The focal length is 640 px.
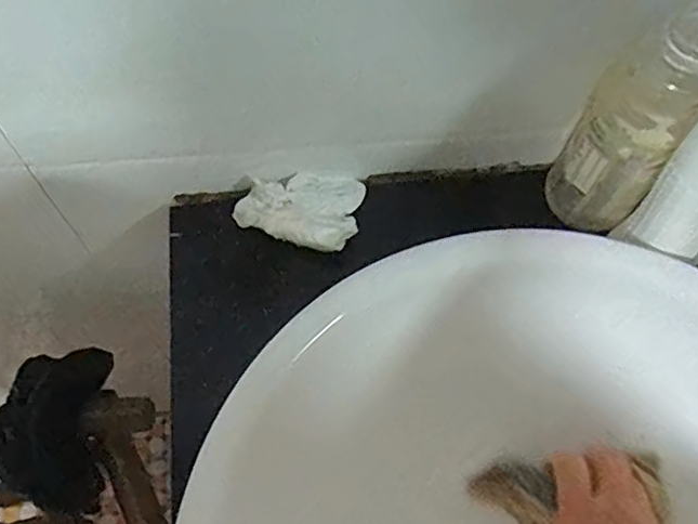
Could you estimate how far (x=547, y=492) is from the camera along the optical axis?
0.488 meters

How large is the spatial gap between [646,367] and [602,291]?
68 mm

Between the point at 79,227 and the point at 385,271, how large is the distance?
11.45 inches

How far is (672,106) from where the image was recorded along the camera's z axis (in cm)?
39.5

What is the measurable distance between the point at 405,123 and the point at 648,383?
0.261 m

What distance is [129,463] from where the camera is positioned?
0.629 m

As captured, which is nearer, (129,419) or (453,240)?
(453,240)

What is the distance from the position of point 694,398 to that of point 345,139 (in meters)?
0.312

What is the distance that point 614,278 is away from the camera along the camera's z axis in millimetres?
460

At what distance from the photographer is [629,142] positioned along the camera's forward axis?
0.419m

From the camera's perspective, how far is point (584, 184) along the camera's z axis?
47.9 cm

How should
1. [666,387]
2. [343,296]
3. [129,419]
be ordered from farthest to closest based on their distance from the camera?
[129,419], [666,387], [343,296]

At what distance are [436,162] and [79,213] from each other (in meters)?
0.305

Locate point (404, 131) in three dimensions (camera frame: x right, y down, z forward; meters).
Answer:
(0.041, -0.098, 0.483)

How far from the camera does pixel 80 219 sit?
544 mm

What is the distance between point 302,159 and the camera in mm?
500

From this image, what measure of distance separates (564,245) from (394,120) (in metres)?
0.149

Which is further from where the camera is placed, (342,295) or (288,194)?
(288,194)

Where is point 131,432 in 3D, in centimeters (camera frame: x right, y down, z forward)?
(-21.5, 16.9, 62.2)

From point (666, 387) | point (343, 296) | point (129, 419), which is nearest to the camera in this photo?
point (343, 296)

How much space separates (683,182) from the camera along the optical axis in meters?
0.390

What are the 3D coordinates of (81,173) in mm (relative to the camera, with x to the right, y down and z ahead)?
(-209, -69, 487)
